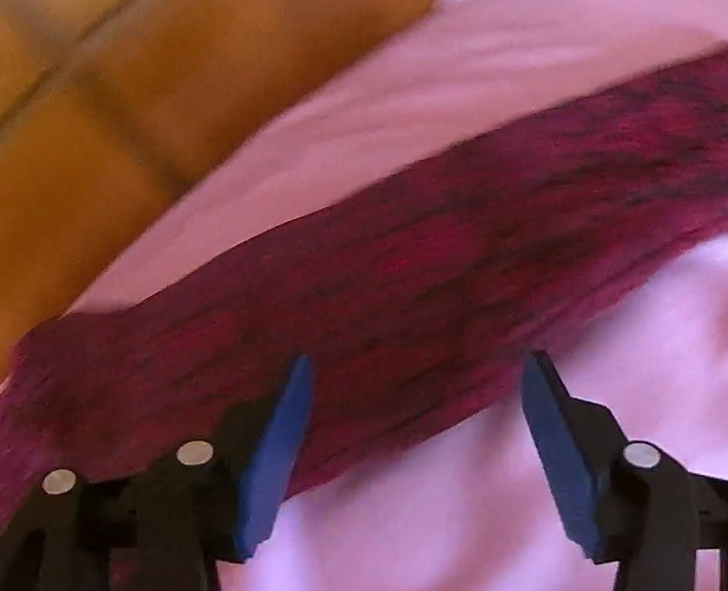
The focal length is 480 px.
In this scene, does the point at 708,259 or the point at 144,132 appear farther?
the point at 144,132

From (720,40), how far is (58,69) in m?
0.472

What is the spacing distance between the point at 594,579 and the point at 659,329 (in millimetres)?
82

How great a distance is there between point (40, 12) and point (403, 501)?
422mm

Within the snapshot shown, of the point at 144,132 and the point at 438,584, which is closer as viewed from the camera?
the point at 438,584

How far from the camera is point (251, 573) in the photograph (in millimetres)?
153

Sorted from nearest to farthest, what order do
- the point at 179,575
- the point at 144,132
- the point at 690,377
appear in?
the point at 179,575 → the point at 690,377 → the point at 144,132

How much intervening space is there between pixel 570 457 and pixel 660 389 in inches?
2.74

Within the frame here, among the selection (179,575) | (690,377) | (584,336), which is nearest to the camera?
(179,575)

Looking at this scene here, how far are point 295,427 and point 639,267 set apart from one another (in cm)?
12.3

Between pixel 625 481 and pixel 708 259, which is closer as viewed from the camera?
pixel 625 481

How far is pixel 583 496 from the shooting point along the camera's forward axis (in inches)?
2.86

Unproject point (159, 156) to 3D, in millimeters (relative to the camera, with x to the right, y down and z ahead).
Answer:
(-193, -124, 407)

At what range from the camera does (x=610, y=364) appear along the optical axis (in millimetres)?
140

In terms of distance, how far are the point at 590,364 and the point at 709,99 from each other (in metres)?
0.139

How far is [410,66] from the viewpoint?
311 mm

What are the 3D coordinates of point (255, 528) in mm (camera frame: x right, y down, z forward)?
(-20, 42, 79)

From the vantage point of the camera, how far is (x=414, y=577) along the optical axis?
136mm

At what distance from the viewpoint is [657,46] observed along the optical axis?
19.6 centimetres

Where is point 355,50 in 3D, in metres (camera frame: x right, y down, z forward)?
(-0.012, -0.239, 0.429)

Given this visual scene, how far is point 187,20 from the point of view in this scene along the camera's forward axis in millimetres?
342

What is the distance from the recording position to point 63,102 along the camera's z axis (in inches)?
13.06

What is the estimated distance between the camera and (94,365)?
270 millimetres
